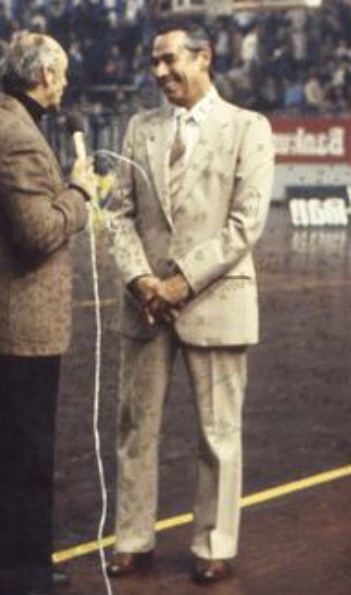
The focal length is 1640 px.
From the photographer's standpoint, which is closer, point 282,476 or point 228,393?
point 228,393

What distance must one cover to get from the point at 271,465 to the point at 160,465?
1.78ft

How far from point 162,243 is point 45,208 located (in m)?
0.67

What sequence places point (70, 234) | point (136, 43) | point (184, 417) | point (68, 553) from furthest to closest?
point (136, 43)
point (184, 417)
point (68, 553)
point (70, 234)

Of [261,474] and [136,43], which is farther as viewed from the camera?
[136,43]

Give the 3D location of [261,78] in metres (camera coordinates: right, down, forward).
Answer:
(1.56, -3.96, 29.55)

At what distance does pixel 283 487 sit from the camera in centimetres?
768

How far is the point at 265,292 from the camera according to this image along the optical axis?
49.7 feet

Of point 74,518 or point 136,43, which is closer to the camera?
point 74,518

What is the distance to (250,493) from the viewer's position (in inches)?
299

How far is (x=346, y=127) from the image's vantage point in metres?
27.0

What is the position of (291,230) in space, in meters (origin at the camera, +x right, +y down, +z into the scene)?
(1.60, -0.93, 22.80)

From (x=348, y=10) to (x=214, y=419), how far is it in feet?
83.8

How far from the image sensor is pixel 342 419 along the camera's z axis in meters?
9.23

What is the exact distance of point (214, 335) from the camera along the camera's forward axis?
19.6ft

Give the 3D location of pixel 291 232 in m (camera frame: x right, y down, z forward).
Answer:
(1.58, -0.89, 22.49)

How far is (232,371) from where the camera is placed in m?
6.03

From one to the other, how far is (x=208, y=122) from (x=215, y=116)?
0.04 m

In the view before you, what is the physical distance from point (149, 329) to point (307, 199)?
17.8 meters

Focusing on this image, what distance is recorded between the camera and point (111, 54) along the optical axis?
101ft

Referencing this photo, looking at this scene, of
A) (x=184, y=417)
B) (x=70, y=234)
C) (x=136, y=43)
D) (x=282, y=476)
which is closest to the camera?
(x=70, y=234)

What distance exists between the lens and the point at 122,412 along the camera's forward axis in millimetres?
6187

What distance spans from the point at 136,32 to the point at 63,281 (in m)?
26.1
